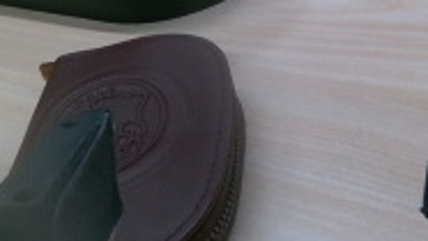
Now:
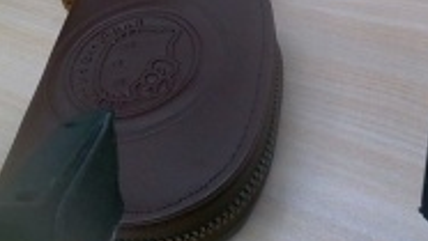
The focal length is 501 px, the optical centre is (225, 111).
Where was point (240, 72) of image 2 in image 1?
[202, 129]
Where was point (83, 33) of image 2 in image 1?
[60, 101]
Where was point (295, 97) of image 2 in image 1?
[257, 149]
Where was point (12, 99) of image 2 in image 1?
out of view
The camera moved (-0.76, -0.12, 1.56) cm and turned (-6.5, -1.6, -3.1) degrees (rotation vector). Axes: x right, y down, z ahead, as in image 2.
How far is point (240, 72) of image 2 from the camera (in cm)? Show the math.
Same point in image 1: (202, 129)
Lens distortion: small
With the camera's turn undone = (202, 129) rotated by (6.5, 1.6, 3.1) degrees = (217, 71)
Parallax in x = 217 − 240 = -23 px
Pixels from centre = 217 − 225 = -8 px
Depth = (focal length × move right − pixels from centre × move ahead) ÷ parallax = (501 × (-0.76) − (-8) × 1.56) ÷ (-23) = (-380.76 − (-12.48)) ÷ (-23) = -368.28 ÷ (-23) = 16.0 cm
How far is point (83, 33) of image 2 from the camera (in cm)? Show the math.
Same point in image 1: (60, 101)
Lens distortion: small
With the camera's turn undone = (60, 101) rotated by (6.5, 1.6, 3.1) degrees = (76, 36)
Parallax in x = 76 − 83 = -7 px, too small to triangulate
Estimated depth ≈ 18.3 cm
